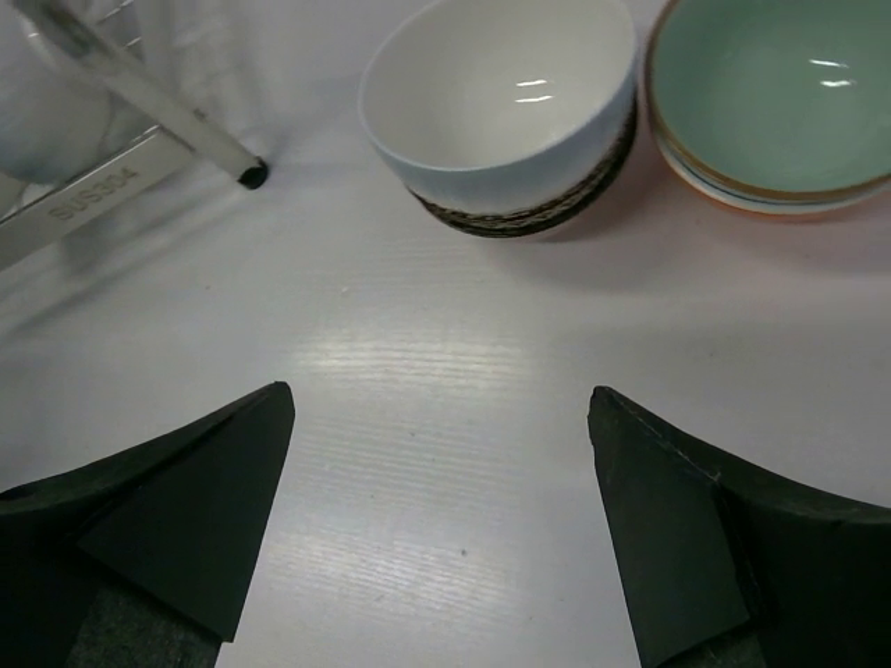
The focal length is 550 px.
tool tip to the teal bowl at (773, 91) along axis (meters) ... 0.201
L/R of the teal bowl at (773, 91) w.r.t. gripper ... right
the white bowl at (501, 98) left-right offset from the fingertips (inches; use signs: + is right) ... 1.0
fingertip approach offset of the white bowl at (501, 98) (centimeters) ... 17.0
